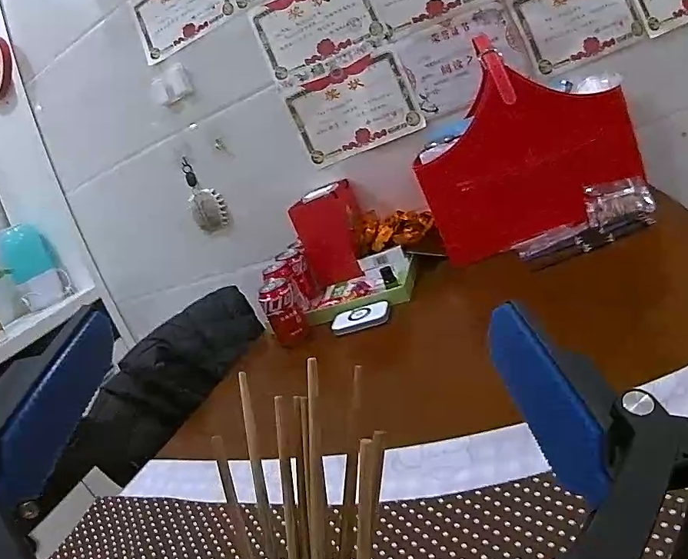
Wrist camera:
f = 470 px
which one is more distant the spot at (x=533, y=517) or the spot at (x=497, y=0) Of the spot at (x=533, y=517) and the spot at (x=497, y=0), the camera is farther from the spot at (x=497, y=0).
Quick one: the spot at (x=307, y=110) nearer the lens than the spot at (x=463, y=209)? Yes or no? no
What is the distance between the camera and the spot at (x=18, y=379)? The spot at (x=18, y=379) has a depth from the camera of 8.0 cm.
